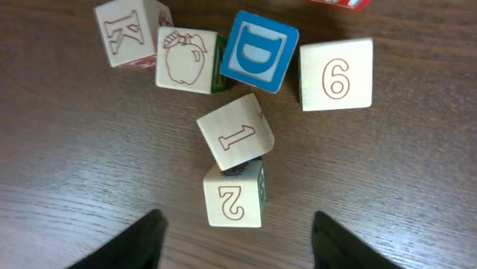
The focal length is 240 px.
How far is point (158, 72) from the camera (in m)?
0.12
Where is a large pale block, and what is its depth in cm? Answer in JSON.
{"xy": [234, 126], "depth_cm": 12.1}
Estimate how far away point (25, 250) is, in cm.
21.5
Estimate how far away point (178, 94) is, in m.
0.16
